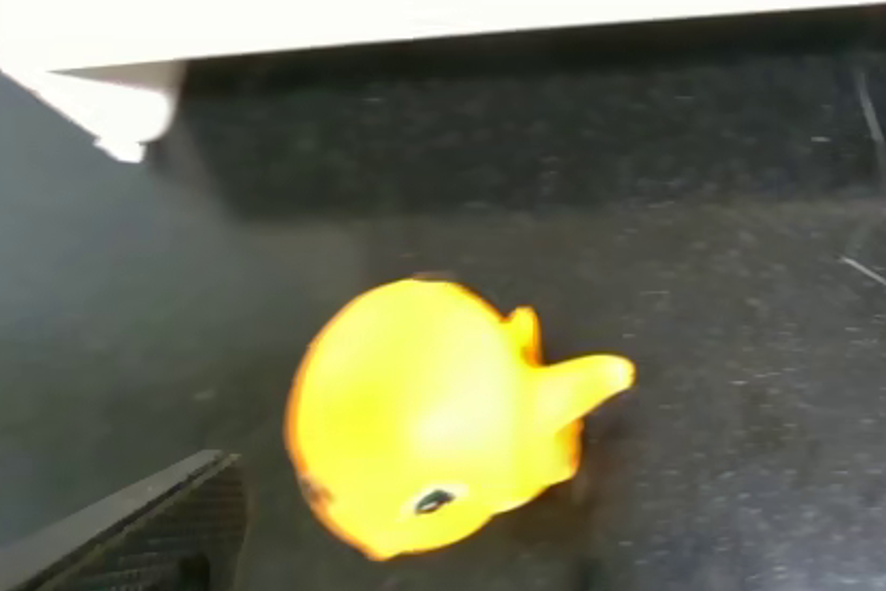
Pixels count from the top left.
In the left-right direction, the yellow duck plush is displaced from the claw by three centimetres left.
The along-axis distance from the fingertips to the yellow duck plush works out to seven centimetres.
